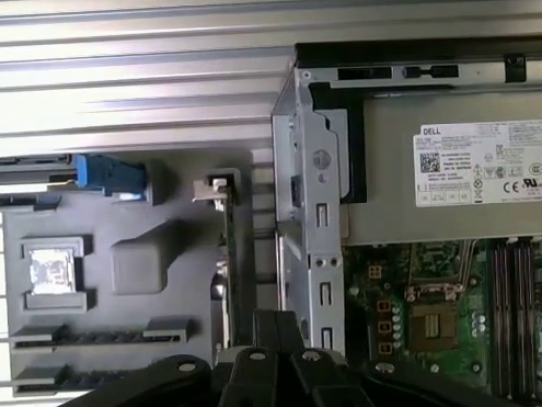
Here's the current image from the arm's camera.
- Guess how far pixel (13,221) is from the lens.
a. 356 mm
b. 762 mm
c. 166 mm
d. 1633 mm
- a. 356 mm
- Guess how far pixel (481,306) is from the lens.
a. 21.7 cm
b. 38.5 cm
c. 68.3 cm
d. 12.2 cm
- b. 38.5 cm
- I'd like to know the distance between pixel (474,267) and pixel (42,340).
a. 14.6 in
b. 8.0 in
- a. 14.6 in
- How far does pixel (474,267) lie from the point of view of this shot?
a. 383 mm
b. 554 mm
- a. 383 mm
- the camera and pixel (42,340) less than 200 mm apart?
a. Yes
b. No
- b. No
